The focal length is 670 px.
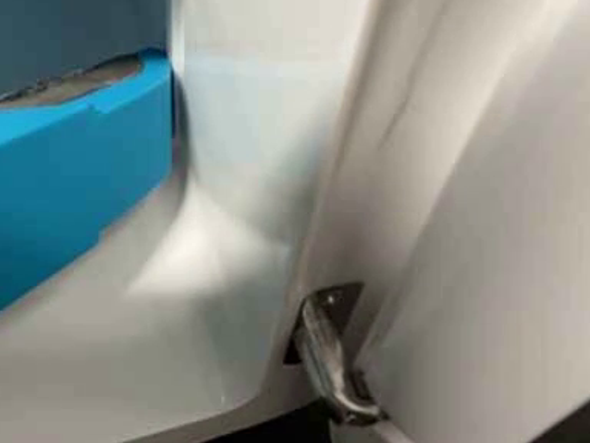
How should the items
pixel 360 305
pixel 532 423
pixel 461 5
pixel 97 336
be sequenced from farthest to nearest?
1. pixel 97 336
2. pixel 360 305
3. pixel 532 423
4. pixel 461 5

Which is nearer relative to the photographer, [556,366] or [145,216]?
[556,366]

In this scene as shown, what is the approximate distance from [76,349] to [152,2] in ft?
0.379

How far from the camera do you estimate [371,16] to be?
7.9 cm

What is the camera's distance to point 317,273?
4.67 inches

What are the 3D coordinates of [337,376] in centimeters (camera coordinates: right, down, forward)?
(0.8, 2.9, 13.1)

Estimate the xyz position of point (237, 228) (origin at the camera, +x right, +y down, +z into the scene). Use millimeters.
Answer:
(-12, 1, 139)

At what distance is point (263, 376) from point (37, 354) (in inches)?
2.13

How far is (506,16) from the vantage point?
0.251 ft

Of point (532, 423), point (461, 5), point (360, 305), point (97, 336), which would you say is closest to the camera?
point (461, 5)

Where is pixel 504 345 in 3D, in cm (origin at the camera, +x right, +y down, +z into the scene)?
(2.9, 1.7, 9.7)

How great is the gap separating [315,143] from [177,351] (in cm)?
8.6

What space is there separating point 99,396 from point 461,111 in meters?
0.109

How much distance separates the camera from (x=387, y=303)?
0.118 metres

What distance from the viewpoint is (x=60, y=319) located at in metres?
0.161

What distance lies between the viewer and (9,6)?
208 mm

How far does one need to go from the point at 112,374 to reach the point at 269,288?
0.052 metres

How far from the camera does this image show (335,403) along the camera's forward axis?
0.427 feet

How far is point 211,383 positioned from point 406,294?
0.066m

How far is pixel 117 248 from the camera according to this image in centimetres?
17.1

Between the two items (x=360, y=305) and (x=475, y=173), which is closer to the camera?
(x=475, y=173)

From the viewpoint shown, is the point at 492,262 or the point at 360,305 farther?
the point at 360,305

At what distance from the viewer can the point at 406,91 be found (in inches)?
3.48
